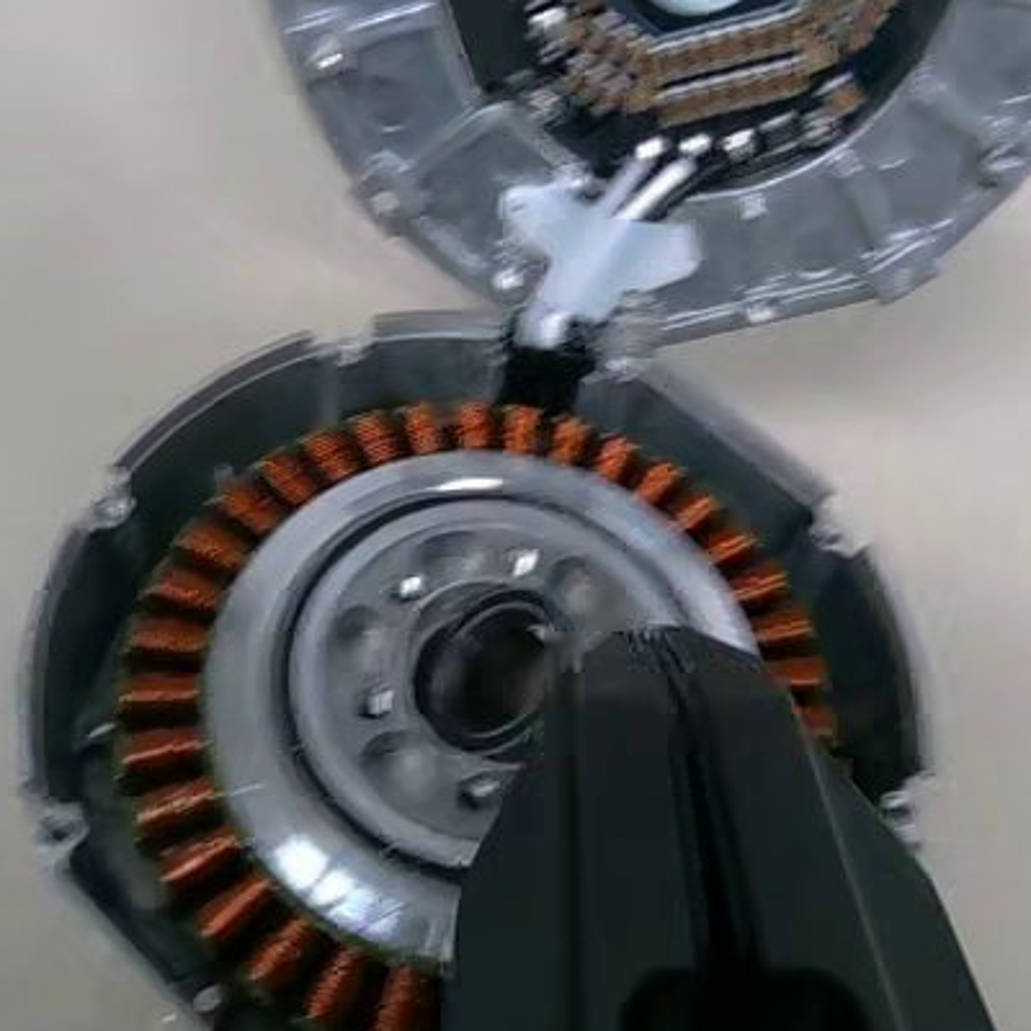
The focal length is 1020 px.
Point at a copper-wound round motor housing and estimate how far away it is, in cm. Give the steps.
Pixel: (313, 594)
Edges: (105, 919), (762, 438)
Size in the image = √((762 - 105)² + (919 - 438)²) = 814 px
Real size ≈ 8.8 cm
Depth = focal length × real size / size in the image = 1020 × 8.8 / 814 = 11.0 cm
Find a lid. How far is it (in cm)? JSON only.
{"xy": [872, 83], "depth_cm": 11.5}
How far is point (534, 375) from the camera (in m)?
0.13
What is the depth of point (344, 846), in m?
0.10
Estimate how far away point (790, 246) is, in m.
0.12
